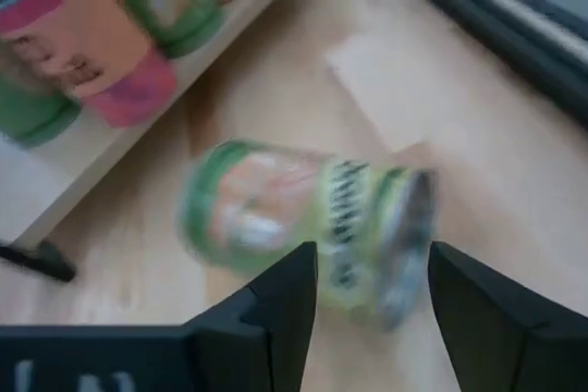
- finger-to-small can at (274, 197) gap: 2 in
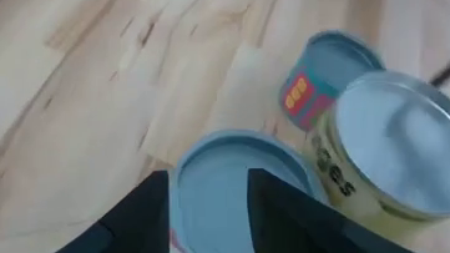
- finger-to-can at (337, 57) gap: 10 in
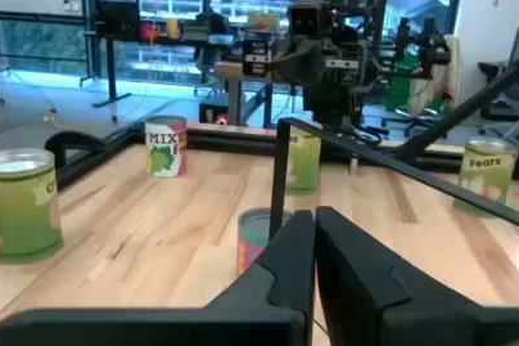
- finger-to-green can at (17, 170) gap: 15 in
